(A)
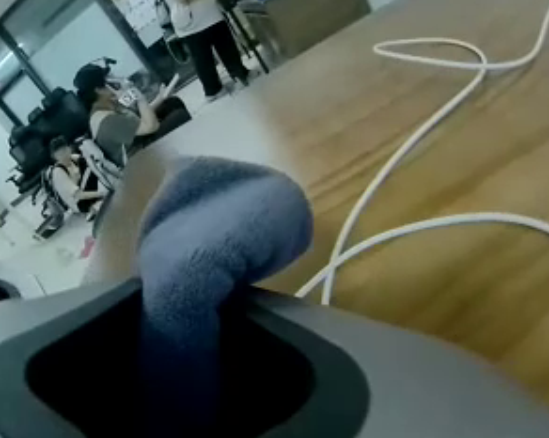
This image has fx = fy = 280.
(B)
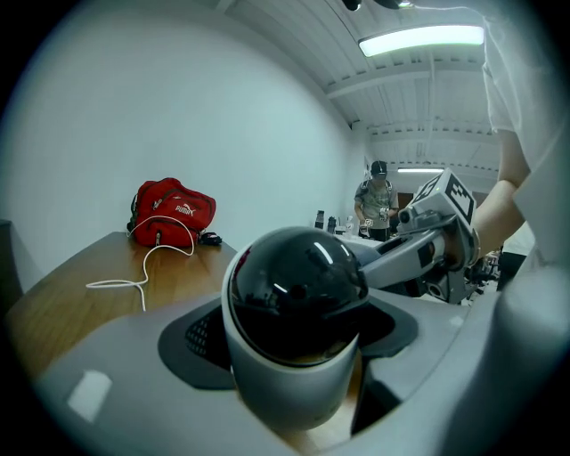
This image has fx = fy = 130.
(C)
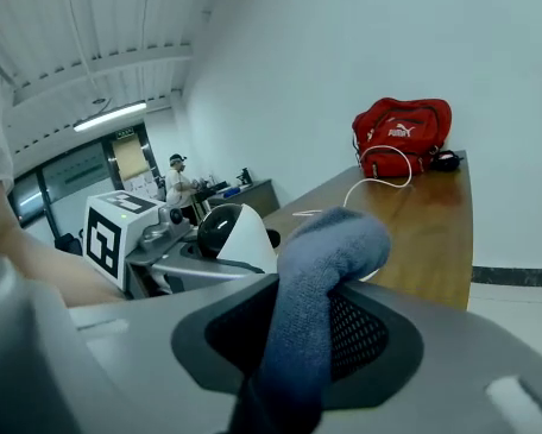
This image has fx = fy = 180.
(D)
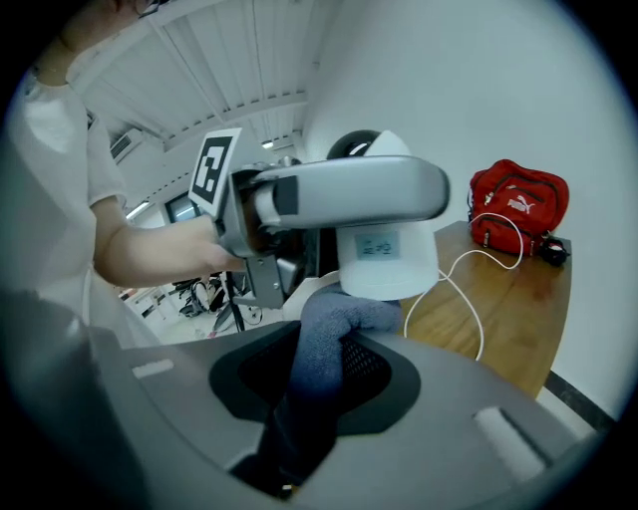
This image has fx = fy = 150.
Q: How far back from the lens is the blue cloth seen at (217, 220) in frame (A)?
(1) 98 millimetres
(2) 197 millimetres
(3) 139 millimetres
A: 1
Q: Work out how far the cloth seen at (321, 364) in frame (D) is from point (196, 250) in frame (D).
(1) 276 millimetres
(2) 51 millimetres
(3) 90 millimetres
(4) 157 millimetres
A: 4
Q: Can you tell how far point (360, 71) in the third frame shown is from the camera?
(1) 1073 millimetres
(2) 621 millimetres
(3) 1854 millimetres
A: 2
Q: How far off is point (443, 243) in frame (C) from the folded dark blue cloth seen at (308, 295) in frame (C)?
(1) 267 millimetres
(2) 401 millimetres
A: 1
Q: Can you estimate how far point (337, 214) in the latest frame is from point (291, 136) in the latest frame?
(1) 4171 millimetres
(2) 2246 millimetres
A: 1
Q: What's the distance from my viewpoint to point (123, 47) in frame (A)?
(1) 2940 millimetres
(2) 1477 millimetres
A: 1
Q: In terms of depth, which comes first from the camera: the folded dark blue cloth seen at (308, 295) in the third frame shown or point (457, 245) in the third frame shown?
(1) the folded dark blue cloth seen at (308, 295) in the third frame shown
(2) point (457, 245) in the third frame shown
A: 1
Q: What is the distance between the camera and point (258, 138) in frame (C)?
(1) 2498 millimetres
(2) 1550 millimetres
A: 2
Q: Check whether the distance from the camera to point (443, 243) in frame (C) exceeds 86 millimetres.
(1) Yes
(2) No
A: 1
